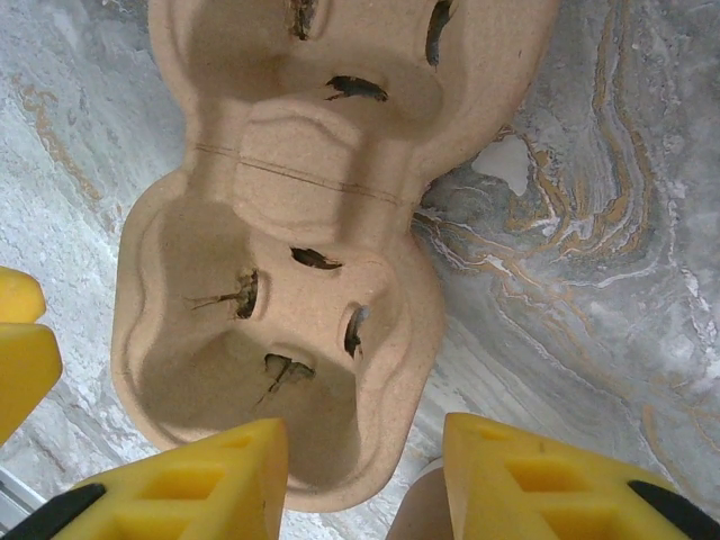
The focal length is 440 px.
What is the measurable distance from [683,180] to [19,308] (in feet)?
0.742

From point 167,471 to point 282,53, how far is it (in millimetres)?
139

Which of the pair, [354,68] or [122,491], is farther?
[354,68]

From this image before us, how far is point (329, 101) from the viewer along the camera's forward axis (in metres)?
0.125

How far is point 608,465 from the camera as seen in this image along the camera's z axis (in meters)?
0.068

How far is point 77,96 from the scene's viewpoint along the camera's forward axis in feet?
0.660

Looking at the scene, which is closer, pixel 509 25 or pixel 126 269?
pixel 509 25

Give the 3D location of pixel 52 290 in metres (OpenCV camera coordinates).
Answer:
(-0.162, 0.011, 0.228)

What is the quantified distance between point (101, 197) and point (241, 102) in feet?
0.388

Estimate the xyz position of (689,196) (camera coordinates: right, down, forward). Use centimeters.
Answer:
(11.1, -2.5, 14.7)

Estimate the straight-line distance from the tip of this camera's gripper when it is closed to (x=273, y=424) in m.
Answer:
0.021

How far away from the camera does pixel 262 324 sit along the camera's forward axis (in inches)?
7.16

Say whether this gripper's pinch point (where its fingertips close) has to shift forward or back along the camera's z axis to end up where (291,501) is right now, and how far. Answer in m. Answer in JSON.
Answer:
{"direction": "forward", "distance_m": 0.047}

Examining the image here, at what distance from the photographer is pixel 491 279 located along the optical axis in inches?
6.67

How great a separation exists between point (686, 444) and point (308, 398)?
143mm

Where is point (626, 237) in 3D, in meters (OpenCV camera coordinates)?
(0.094, -0.012, 0.155)

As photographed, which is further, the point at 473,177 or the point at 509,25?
the point at 473,177

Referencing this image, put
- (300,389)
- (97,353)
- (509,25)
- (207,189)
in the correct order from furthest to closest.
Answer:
(97,353)
(300,389)
(207,189)
(509,25)

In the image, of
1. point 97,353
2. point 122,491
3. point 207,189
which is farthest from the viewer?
point 97,353

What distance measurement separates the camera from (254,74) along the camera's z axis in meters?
0.147

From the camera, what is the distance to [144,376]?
0.501 feet

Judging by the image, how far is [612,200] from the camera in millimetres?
153

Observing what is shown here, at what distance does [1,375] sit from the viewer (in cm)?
9.8

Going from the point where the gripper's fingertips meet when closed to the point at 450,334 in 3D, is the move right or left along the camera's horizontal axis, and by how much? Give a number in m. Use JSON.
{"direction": "right", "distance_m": 0.035}

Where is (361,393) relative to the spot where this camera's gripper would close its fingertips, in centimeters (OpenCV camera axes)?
(-0.1, 0.1, 3.9)

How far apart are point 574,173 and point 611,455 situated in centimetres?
11.0

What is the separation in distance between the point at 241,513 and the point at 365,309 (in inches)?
4.21
